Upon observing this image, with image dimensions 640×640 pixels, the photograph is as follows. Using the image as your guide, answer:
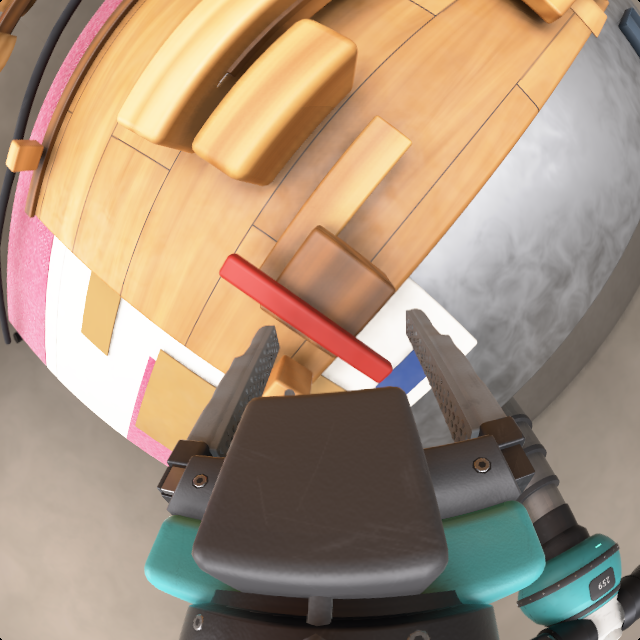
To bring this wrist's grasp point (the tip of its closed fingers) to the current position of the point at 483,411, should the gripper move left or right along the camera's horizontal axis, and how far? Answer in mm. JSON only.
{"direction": "right", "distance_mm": 40}

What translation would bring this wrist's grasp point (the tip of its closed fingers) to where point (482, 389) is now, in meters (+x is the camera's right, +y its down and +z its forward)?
(0.045, 0.019, -0.085)

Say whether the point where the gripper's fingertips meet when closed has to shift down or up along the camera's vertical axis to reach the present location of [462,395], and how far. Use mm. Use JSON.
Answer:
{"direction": "down", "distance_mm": 21}

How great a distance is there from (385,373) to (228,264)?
150 millimetres

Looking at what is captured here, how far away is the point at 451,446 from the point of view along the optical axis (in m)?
0.055

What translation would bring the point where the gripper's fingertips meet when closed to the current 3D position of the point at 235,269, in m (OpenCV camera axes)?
(-0.074, -0.043, 0.021)

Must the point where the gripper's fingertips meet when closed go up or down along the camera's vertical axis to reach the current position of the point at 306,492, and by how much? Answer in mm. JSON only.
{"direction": "down", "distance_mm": 16}

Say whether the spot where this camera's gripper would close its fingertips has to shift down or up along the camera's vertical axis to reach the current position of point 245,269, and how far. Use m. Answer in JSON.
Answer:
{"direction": "up", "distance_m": 0.042}

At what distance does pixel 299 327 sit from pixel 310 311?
0.050 feet

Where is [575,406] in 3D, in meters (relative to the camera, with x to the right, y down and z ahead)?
(1.643, 0.556, 1.134)

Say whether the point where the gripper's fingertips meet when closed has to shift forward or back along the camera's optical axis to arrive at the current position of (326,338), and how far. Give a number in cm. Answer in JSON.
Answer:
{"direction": "forward", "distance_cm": 3.9}

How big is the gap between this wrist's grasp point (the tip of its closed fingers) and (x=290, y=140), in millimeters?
154

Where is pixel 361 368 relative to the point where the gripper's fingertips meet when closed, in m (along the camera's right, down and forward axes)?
(0.021, 0.033, 0.048)

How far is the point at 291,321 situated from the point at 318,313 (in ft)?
0.070

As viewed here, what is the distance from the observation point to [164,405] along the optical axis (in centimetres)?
43.2

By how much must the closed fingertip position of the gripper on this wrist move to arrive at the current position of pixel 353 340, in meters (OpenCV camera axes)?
(0.013, 0.010, 0.041)

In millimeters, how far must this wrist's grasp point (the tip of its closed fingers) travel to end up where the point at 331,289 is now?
48

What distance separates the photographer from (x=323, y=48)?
119mm

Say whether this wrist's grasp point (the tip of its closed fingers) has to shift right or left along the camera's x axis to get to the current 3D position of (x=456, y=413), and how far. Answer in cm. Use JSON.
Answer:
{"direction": "right", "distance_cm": 3.5}

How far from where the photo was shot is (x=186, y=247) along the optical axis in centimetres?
27.2
